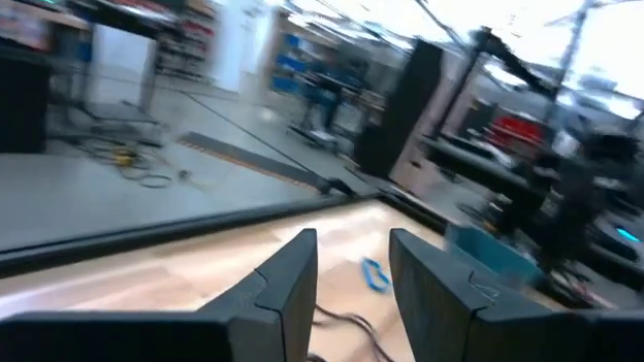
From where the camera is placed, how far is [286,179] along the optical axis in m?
3.205

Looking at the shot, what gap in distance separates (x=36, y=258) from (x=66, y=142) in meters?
2.646

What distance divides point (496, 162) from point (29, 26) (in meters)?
2.795

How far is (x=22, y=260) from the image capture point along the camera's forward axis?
0.282 metres

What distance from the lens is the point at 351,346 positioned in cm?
33.8

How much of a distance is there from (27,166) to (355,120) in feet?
13.820

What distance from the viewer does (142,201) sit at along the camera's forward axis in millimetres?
2017

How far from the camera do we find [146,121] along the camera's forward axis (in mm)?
3048

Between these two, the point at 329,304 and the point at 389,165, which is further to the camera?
the point at 389,165

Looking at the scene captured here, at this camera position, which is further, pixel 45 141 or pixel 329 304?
pixel 45 141

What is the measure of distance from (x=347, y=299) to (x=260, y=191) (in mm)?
2408

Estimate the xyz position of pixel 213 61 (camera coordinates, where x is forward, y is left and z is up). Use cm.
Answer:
(546.3, 177.5, 195.6)

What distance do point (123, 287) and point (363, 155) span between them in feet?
11.904

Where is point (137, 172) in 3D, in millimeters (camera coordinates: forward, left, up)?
(2330, 1286, 58)

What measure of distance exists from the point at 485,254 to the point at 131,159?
2.539 metres

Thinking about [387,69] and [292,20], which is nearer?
[387,69]

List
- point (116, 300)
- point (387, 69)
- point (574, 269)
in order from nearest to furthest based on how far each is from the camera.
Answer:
point (116, 300) < point (574, 269) < point (387, 69)

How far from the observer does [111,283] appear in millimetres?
309

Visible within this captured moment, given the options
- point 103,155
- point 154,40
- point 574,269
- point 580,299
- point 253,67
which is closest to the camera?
point 580,299

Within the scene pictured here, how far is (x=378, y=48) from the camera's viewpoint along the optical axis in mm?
4838

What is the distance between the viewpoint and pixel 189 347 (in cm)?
3.6

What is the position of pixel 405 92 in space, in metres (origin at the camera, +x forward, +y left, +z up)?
(3.410, -0.850, 0.907)

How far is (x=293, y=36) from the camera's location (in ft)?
16.656
